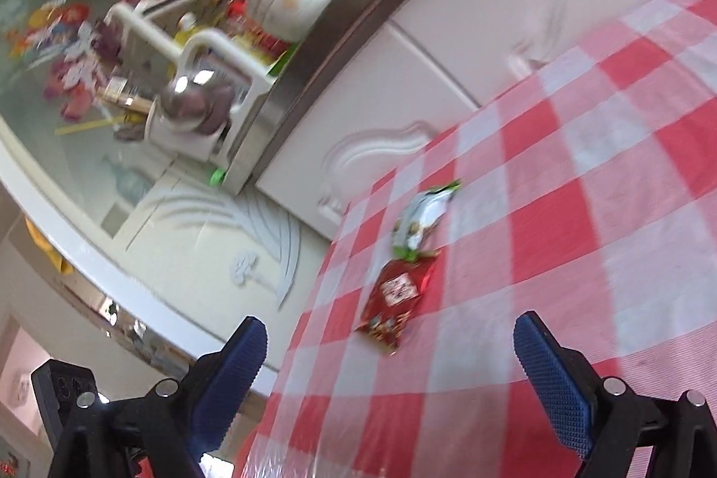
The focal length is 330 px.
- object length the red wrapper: 6.3 centimeters
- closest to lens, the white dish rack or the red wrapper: the red wrapper
